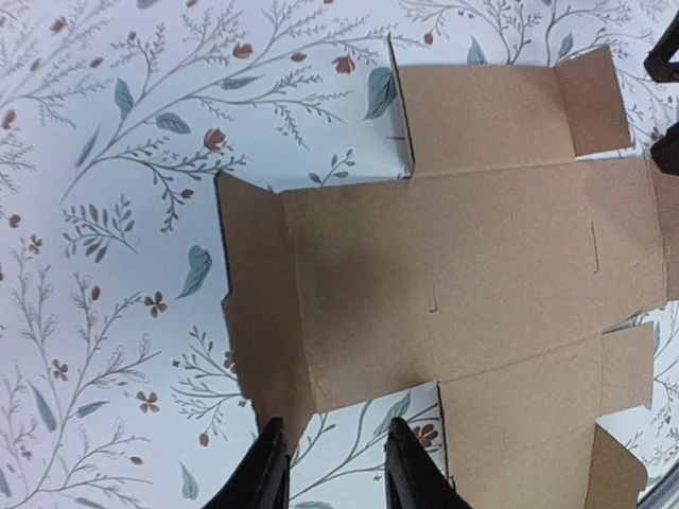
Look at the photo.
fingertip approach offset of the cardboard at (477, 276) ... 8.8 cm
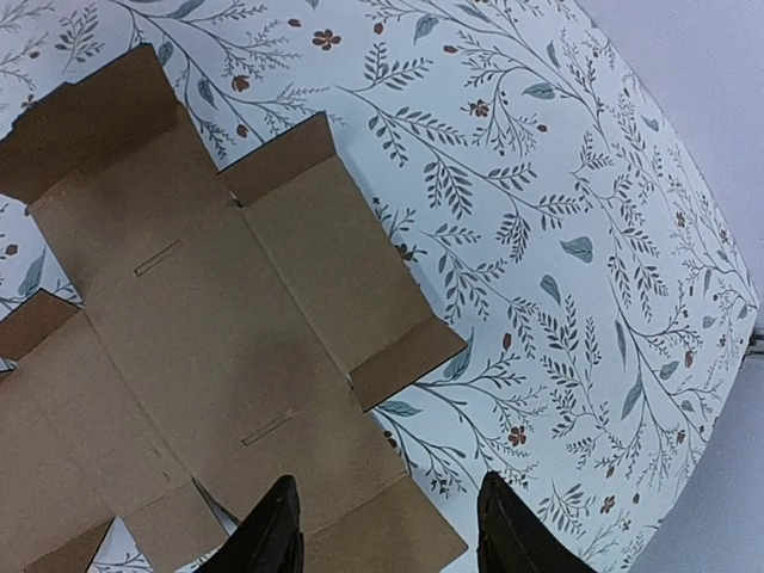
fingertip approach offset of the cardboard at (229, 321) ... 10.9 cm
